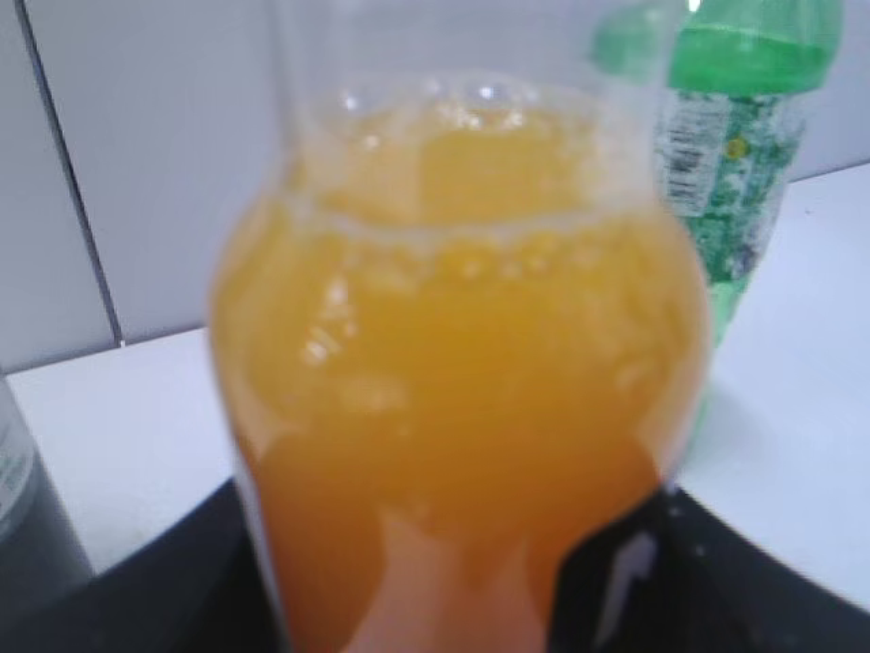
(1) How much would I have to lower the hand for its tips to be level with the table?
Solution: About 105 mm.
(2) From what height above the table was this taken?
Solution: About 202 mm.
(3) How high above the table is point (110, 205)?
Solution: About 71 mm.
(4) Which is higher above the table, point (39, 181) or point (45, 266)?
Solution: Point (39, 181).
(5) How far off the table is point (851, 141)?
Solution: About 25 mm.
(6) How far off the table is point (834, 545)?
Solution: About 0 mm.
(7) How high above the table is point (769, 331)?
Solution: About 0 mm.
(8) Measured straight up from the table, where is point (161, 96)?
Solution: About 115 mm.
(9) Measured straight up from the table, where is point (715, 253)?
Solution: About 102 mm.
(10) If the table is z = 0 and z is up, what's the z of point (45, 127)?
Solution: About 108 mm.
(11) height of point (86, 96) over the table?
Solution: About 118 mm.
